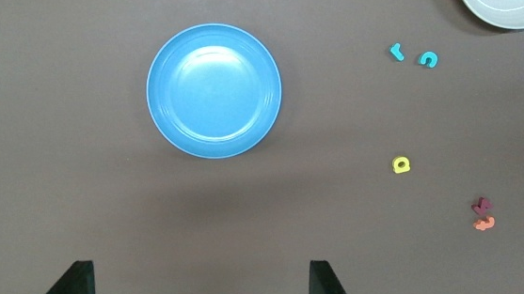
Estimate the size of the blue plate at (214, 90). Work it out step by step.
True size ≈ 20.0 cm
Edge pixels: (214, 23), (214, 159)
Apparent size = 159 - 23 = 136 px
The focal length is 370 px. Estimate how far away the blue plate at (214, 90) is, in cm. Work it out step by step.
Distance from the camera = focal length · true size / apparent size = 370 · 20.0 / 136 = 54.4 cm
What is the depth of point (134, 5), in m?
0.536
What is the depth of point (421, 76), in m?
0.554
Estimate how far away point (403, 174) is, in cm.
58.2
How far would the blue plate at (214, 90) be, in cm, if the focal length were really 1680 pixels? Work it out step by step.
Distance from the camera = focal length · true size / apparent size = 1680 · 20.0 / 136 = 247.1 cm
